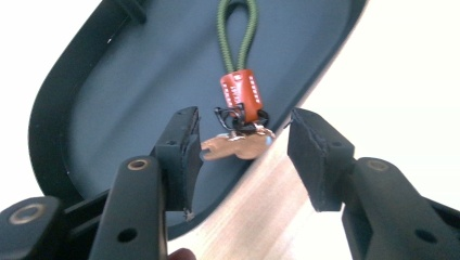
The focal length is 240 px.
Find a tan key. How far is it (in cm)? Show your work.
Pixel: (233, 147)
Edges: (206, 151), (266, 143)
Apparent size = √((266 - 206)² + (151 - 143)²) = 61 px
True size ≈ 4.0 cm
Depth = focal length · true size / apparent size = 240 · 4.0 / 61 = 15.7 cm
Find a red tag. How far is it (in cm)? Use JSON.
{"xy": [242, 93], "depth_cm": 17.5}
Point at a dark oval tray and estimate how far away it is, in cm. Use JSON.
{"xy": [109, 98], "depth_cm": 19.4}
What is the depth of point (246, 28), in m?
0.19
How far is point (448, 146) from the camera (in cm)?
17.7
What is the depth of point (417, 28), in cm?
18.0
